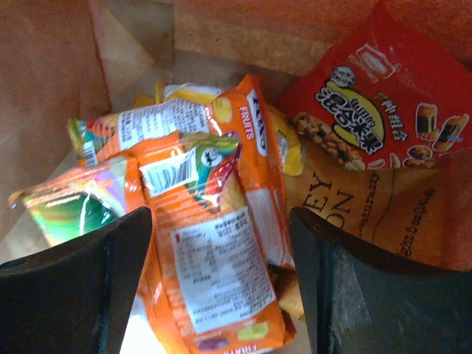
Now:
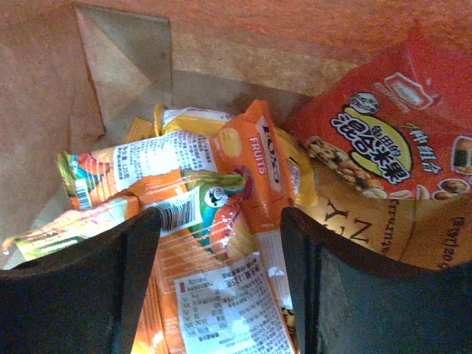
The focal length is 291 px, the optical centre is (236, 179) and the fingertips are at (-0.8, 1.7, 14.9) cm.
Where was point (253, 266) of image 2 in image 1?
[242, 219]
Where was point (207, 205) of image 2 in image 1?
[202, 165]
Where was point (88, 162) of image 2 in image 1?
[95, 127]
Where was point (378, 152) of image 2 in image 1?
[356, 124]
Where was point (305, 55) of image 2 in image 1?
[295, 37]
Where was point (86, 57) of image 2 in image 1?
[95, 35]
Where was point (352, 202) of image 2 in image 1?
[336, 175]
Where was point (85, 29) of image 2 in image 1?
[95, 8]
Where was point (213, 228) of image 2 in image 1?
[207, 185]
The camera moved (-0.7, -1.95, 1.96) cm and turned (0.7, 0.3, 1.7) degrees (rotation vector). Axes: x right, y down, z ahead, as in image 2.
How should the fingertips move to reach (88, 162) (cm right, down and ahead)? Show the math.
In image 1: (95, 127)
Lens distortion: small
Without the rotation = (95, 127) rotated by (-0.7, -0.3, -1.7) degrees = (92, 135)
Disparity in y = 135 - 162 = -27 px
Pixels from centre = 135 - 179 = -44 px
Depth = (focal length * move down - pixels from centre * move ahead) / disparity = (291 * (-1.95) - (-44) * 1.96) / (-27) = (-567.45 - (-86.24)) / (-27) = -481.21 / (-27) = 17.8 cm
Right of the camera = (x - centre x) * depth / focal length = (88 - 236) * 17.8 / 291 = -9.1 cm
Down from the camera = (y - centre y) * depth / focal length = (162 - 179) * 17.8 / 291 = -1.0 cm
Offset = (right, down, depth) - fingertips = (-9.1, -1.0, 17.8) - (-0.8, 1.7, 14.9) = (-8.3, -2.7, 2.9) cm
Is that point where the fingertips would close? no
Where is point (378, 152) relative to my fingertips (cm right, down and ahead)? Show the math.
In image 1: (356, 124)
Lens distortion: small
Without the rotation = (356, 124) rotated by (-0.7, -0.3, -1.7) degrees = (352, 124)
Disparity in y = 124 - 152 = -28 px
Pixels from centre = 124 - 179 = -55 px
Depth = (focal length * move down - pixels from centre * move ahead) / disparity = (291 * (-1.95) - (-55) * 1.96) / (-28) = (-567.45 - (-107.8)) / (-28) = -459.65 / (-28) = 16.4 cm
Right of the camera = (x - centre x) * depth / focal length = (378 - 236) * 16.4 / 291 = 8.0 cm
Down from the camera = (y - centre y) * depth / focal length = (152 - 179) * 16.4 / 291 = -1.5 cm
Offset = (right, down, depth) - fingertips = (8.0, -1.5, 16.4) - (-0.8, 1.7, 14.9) = (8.8, -3.2, 1.5) cm
Is that point where the fingertips would close? no
